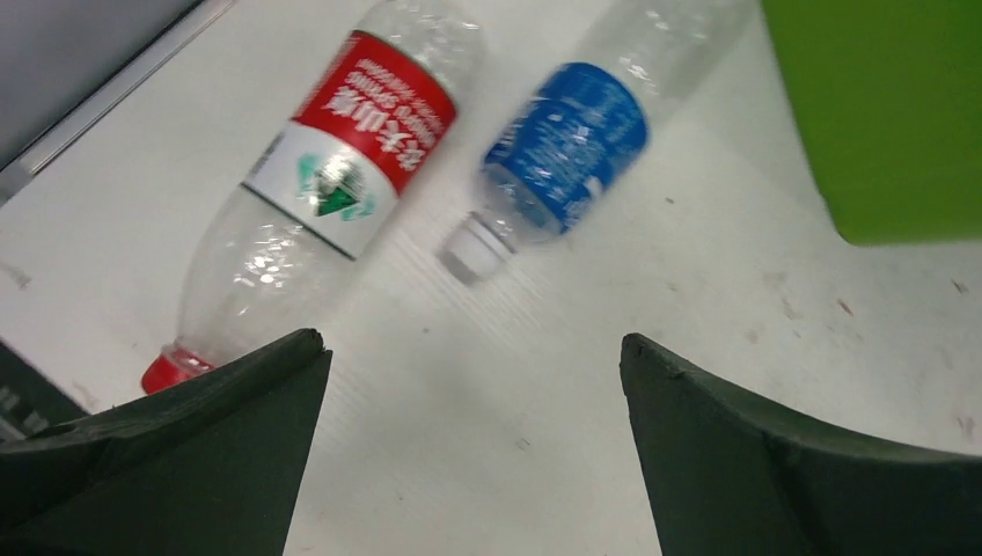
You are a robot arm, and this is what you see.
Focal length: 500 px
Query: If the blue label at (568, 147) were mistakenly moved to exactly where the red cap at (165, 367) is, would it shift to the left or right?
Result: Left
Query: If the picture were mirrored vertically, on which side of the dark red label at (380, 104) would the blue label at (568, 147) show up, left or right?
Result: Right
Query: A scanner reads this picture one horizontal line at a time, beginning with the top line. Which of the blue label at (568, 147) or the red cap at (165, 367) does it reach first?
Result: The blue label
Query: On the horizontal interval spanning the centers of the red cap at (165, 367) and the dark red label at (380, 104), which end, right or left, is the red cap at (165, 367) at?
Result: Left
